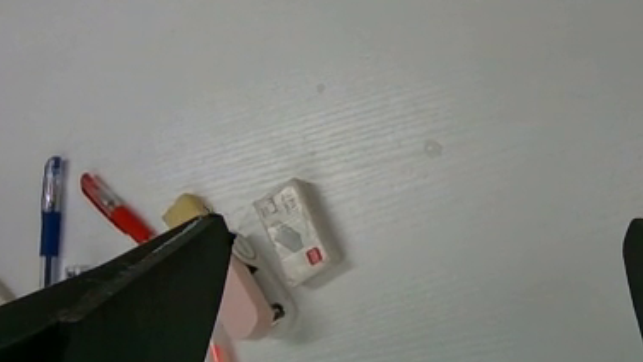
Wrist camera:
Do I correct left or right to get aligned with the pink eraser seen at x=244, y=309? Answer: Left, no doubt.
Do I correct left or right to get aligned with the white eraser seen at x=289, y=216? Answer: Left, no doubt.
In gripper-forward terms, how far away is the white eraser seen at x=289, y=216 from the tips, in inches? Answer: About 5.3in.
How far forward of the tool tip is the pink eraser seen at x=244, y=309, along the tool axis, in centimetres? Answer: 8.3cm from the fingertips.
